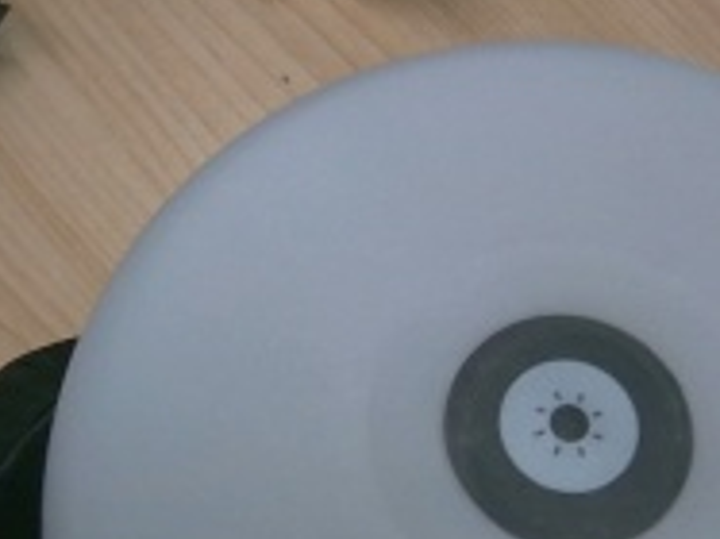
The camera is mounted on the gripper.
> Quick one: depth of pixel (537,225)? In mm, please.
67
> Guess how far pixel (1,510) is from the lens. In mm, please.
67
> Is it more than 100 millimetres from the camera to pixel (221,463)?
No
> Need depth of pixel (471,487) from the camera. In mm, please.
59
